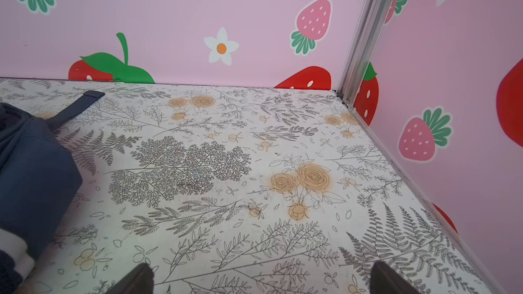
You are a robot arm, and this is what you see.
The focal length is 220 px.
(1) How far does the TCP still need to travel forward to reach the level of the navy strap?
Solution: Roughly 28.8 cm.
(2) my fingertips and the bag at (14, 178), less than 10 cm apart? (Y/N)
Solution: N.
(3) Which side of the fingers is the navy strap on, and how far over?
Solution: Left by 26.3 cm.
